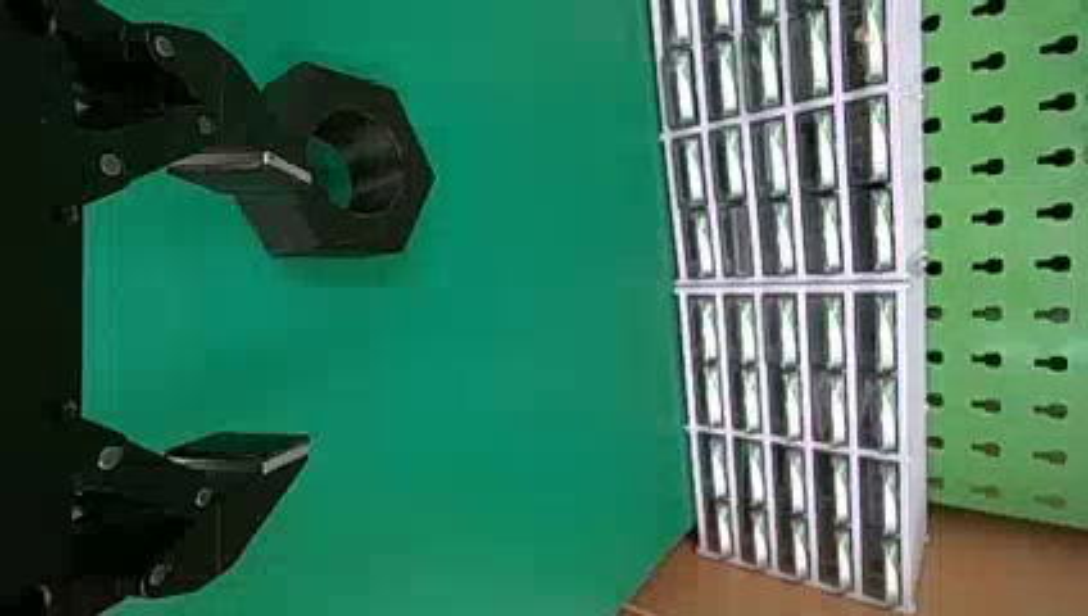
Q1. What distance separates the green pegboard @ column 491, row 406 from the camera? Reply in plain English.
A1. I'd say 400 mm.

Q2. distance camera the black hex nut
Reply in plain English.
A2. It's 281 mm away.

